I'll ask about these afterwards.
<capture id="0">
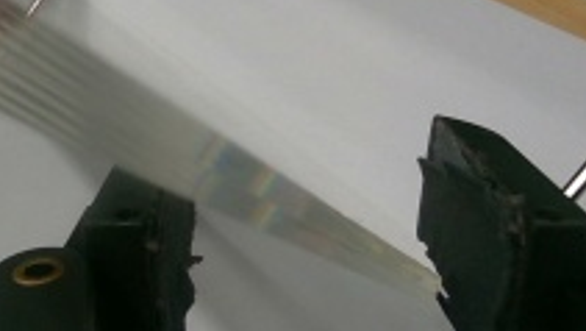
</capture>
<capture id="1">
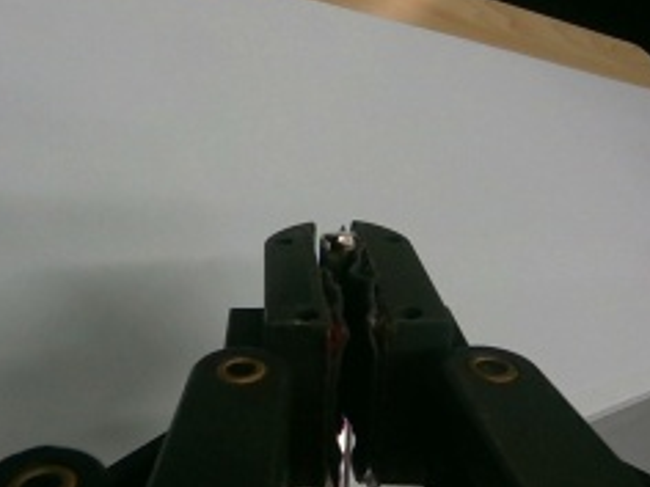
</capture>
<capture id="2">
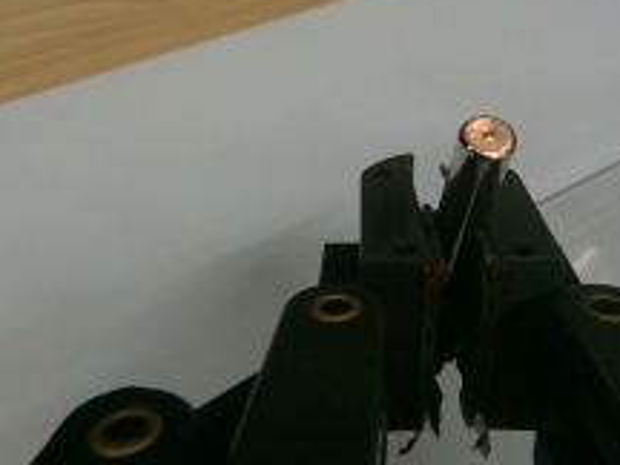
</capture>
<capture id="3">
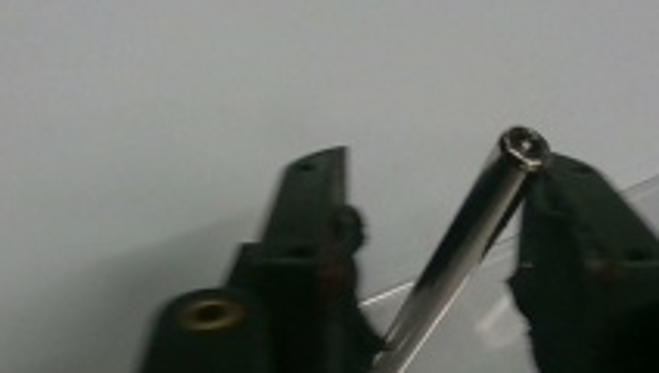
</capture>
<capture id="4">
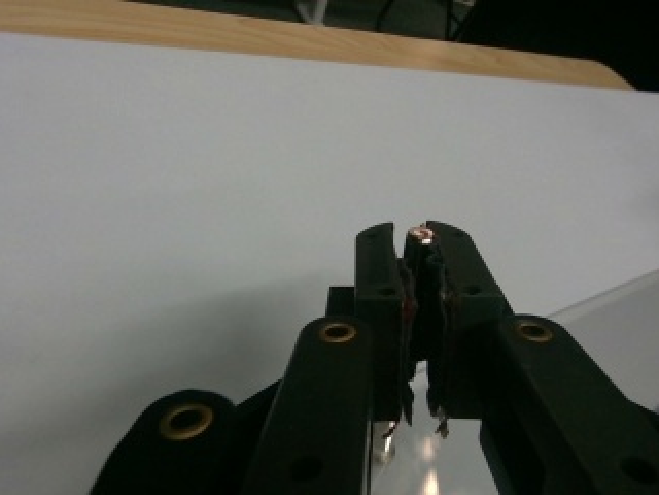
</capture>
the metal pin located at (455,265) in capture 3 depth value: 0.095 m
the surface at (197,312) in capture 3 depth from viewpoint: 0.072 m
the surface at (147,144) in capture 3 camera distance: 0.150 m
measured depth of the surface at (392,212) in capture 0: 0.246 m
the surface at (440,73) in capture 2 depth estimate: 0.175 m
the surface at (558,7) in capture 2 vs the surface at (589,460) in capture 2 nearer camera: the surface at (589,460) in capture 2
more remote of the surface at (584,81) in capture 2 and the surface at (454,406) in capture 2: the surface at (584,81) in capture 2
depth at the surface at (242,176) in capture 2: 0.158 m
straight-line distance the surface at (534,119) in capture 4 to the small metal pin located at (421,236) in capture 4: 0.263 m
